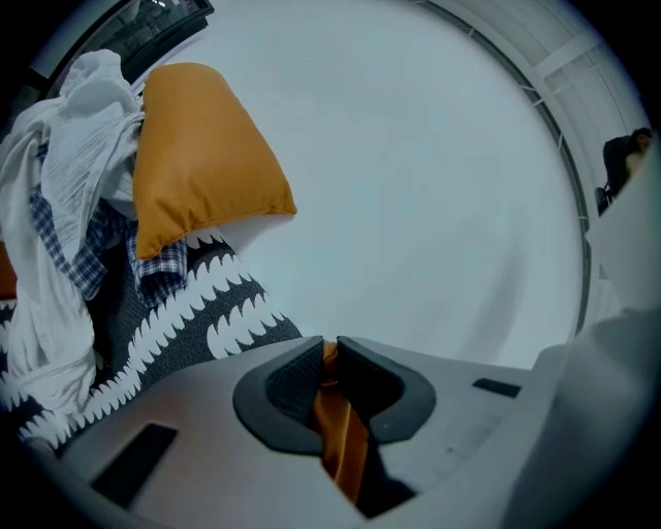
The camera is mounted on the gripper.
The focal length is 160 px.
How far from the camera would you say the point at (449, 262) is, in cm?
25.1
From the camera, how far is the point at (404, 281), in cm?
24.5
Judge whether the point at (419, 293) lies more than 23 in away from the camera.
no
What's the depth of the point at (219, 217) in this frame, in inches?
5.4
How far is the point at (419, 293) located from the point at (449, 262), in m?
0.087
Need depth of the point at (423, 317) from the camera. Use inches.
9.9
